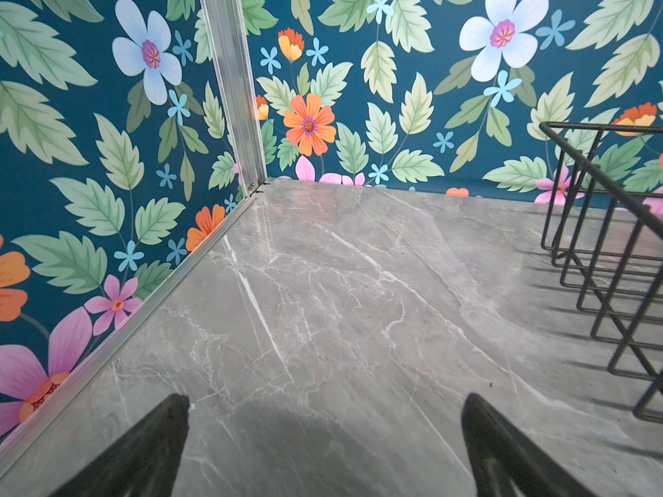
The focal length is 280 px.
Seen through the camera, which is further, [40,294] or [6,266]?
[40,294]

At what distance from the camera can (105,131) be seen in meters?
0.270

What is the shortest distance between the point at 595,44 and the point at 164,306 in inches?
20.79

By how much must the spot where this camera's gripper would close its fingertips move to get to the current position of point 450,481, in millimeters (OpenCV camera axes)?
(70, 71, 62)

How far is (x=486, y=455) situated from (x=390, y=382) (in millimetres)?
124

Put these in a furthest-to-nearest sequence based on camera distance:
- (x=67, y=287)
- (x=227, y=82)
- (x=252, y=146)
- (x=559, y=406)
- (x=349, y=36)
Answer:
1. (x=252, y=146)
2. (x=227, y=82)
3. (x=349, y=36)
4. (x=67, y=287)
5. (x=559, y=406)

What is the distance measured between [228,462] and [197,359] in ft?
0.255

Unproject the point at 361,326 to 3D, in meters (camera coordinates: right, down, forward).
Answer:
(0.025, 0.063, 0.236)

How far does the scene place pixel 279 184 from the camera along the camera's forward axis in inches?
17.55

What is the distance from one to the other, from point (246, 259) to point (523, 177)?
40.0cm

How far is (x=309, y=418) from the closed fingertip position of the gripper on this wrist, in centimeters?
10.4

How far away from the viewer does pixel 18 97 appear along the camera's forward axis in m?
0.207

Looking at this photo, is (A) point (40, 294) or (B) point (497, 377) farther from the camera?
(A) point (40, 294)

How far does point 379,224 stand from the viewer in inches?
13.95

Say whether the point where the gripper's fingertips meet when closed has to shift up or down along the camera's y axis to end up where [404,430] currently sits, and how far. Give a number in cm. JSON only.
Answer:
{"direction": "down", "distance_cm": 5.6}

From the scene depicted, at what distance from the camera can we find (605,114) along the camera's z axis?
0.350 metres

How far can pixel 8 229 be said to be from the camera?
0.685 ft

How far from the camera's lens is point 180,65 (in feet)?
1.136

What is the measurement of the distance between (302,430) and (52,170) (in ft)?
0.934

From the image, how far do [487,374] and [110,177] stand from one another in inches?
15.00

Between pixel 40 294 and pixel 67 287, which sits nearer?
pixel 40 294

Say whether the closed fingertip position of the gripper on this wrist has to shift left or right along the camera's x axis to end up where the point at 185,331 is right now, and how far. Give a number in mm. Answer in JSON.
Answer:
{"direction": "left", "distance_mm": 123}

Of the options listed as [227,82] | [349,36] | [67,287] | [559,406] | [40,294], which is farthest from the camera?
[227,82]

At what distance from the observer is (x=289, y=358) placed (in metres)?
0.215

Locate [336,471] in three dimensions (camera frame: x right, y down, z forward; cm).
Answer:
(0.3, 12.2, 16.0)

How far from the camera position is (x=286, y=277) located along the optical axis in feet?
0.932

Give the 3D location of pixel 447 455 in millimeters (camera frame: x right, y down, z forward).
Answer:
(69, 116, 165)
